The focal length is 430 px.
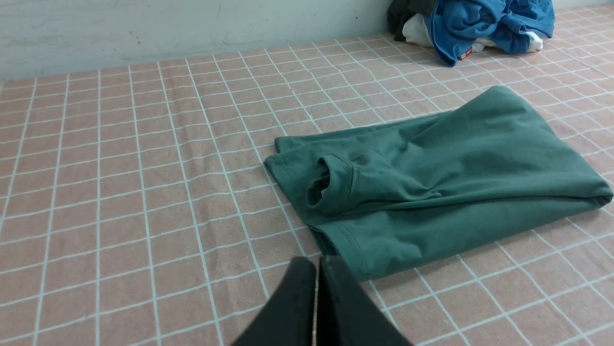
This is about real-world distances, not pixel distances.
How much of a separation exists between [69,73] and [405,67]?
0.572 metres

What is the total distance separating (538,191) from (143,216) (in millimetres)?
419

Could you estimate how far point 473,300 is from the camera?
392 millimetres

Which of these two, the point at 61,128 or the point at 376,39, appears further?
the point at 376,39

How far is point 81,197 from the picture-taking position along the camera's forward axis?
484 millimetres

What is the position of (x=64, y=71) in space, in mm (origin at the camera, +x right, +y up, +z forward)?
(-411, 180, 733)

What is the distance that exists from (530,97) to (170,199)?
567 mm

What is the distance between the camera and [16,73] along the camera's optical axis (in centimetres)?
70.9

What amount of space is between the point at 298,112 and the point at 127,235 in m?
0.301

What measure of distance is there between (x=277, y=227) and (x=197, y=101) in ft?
0.959

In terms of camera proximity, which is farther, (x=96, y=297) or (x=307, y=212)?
(x=307, y=212)

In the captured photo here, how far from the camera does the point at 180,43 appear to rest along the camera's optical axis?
76.9 centimetres

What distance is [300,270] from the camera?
105 mm

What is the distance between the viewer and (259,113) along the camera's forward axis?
63.3cm

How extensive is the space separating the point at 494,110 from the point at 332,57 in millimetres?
342

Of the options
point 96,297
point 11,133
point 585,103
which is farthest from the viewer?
point 585,103

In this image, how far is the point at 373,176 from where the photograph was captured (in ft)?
1.440

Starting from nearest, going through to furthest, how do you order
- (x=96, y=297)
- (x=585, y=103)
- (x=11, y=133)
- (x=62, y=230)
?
(x=96, y=297), (x=62, y=230), (x=11, y=133), (x=585, y=103)

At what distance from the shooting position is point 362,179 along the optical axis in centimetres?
43.2

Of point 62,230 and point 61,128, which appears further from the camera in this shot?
point 61,128

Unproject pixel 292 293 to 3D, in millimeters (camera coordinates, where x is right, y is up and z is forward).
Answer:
(-3, -25, 93)

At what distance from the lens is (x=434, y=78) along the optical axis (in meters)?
0.735

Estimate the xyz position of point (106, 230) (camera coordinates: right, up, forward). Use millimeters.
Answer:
(-208, -53, 448)
